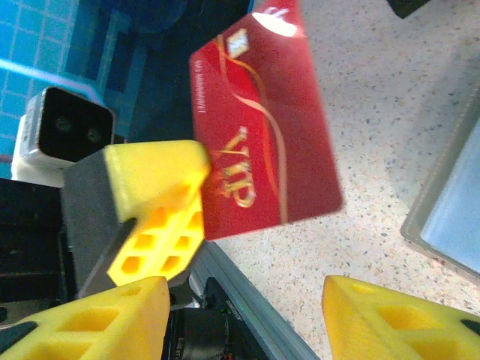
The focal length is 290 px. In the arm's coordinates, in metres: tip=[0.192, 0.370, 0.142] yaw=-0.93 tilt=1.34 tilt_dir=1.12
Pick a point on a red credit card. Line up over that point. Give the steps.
Red credit card: at (260, 124)
Spot straight below the gripper: right of the picture
Gap right in the picture ≈ 0.024 m, after correcting for the viewing angle (in raw pixels, the point is left of the landing spot)
Gap up in the picture ≈ 0.049 m
Picture right, in the arm's axes = (cos(yaw), sin(yaw)) = (cos(-0.93), sin(-0.93)) = (0.598, -0.802)
Picture up, in the arm's axes = (-sin(yaw), cos(yaw)) = (0.802, 0.598)
Move = gap right × picture right + gap up × picture up = 0.024 × (0.598, -0.802) + 0.049 × (0.802, 0.598) = (0.054, 0.010) m
New position = tip + move = (0.192, 0.370) + (0.054, 0.010) = (0.246, 0.380) m
Distance to move = √(0.054² + 0.010²) = 0.055 m
Already lined up (within 0.02 m)? 0.055 ≥ 0.02, so no
